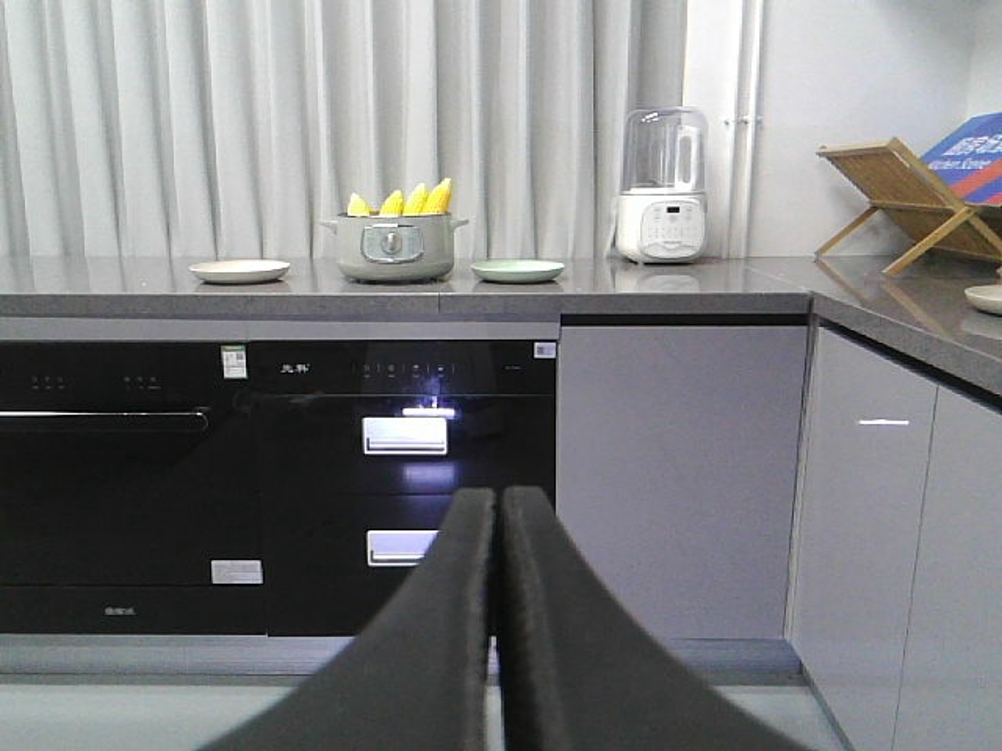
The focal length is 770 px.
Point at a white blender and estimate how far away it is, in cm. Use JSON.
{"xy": [663, 196], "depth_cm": 183.9}
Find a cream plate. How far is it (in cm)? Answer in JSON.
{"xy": [512, 273], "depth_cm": 154.9}
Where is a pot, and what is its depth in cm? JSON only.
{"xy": [378, 249], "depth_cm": 152.0}
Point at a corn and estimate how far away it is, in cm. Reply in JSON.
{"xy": [436, 204], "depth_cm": 163.2}
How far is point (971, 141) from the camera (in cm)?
184.3
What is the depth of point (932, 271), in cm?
169.5
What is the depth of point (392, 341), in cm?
148.2
